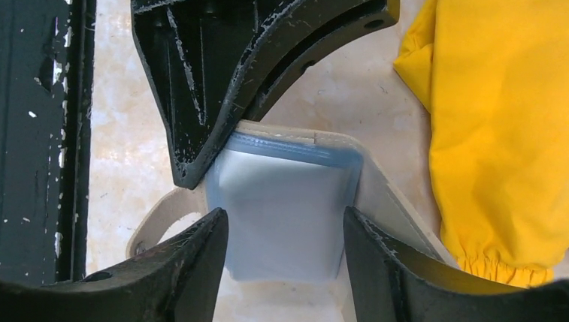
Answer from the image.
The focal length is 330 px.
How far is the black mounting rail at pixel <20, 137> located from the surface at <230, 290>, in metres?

0.194 m.

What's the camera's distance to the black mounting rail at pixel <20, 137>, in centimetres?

24.5 cm.

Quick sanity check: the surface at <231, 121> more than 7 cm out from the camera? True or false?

True.

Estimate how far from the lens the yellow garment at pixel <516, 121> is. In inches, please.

8.8 in.

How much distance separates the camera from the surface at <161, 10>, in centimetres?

13.0 cm.

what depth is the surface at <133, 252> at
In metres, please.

0.146 m.

